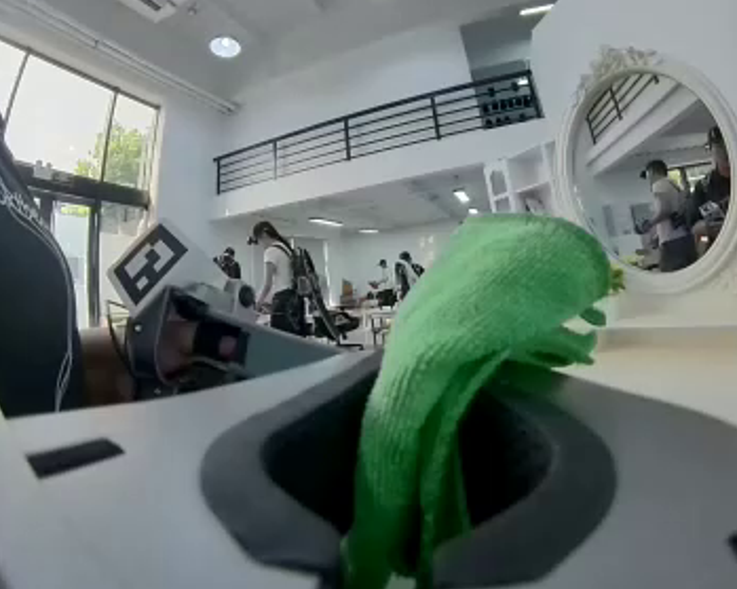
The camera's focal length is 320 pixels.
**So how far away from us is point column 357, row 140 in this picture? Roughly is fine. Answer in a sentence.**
It's 4.6 m away.

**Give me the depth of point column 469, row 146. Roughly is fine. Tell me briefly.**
4.0 m or so.

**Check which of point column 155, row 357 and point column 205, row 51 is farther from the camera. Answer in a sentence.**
Point column 205, row 51 is the farther one.

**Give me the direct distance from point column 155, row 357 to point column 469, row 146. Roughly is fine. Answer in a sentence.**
I get 4.5 m.

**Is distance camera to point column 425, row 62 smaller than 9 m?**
Yes

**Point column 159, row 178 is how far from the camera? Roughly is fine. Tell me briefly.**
4.6 m.

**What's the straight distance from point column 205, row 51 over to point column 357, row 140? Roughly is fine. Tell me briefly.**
Straight line: 3.4 m.

